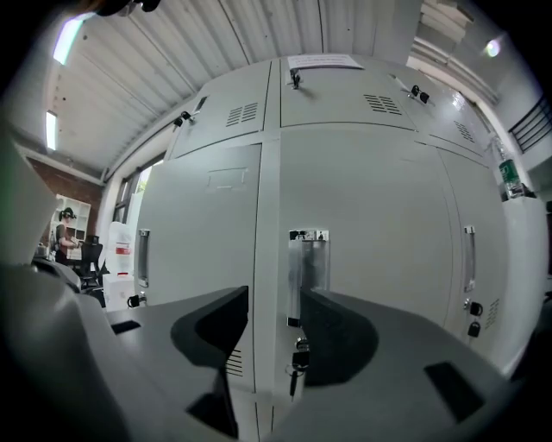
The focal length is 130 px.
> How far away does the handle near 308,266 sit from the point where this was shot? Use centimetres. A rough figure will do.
It's roughly 14 centimetres from the lens.
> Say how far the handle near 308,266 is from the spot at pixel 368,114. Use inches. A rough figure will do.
They're about 11 inches apart.
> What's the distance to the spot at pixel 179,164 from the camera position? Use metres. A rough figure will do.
Depth: 0.22 metres.
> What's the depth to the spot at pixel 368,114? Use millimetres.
Approximately 159 millimetres.
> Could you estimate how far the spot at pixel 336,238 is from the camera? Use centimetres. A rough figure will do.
Depth: 14 centimetres.
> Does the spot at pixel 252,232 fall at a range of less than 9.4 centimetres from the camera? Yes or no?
No
